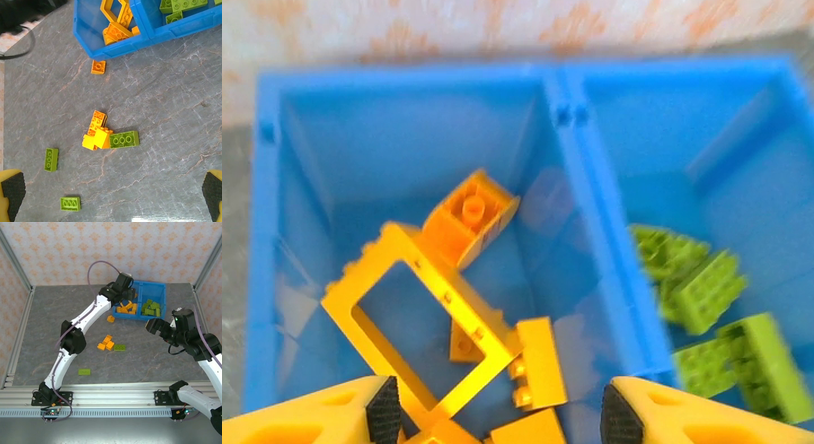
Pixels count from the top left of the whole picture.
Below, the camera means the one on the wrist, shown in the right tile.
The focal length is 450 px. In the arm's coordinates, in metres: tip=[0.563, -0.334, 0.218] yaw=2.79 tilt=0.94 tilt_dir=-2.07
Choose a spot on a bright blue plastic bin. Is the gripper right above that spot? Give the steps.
Bright blue plastic bin: pixel (411, 73)
Spot straight below the gripper: (448, 433)
Offset right in the image ≈ -0.032 m
Offset up in the image ≈ 0.163 m
Image right, in the arm's axes = (cos(yaw), sin(yaw)) = (cos(2.79), sin(2.79)) = (-0.939, 0.344)
Image up, in the arm's axes = (-sin(yaw), cos(yaw)) = (-0.344, -0.939)
Move = offset right * image right + offset up * image up = -0.032 * (-0.939, 0.344) + 0.163 * (-0.344, -0.939) = (-0.026, -0.164) m
Target = tip + move = (0.563, -0.334) + (-0.026, -0.164) = (0.537, -0.498) m
Length of the move = sqrt((-0.026)^2 + (-0.164)^2) = 0.166 m
Lined up (within 0.02 m)? 0.166 >= 0.02, so no
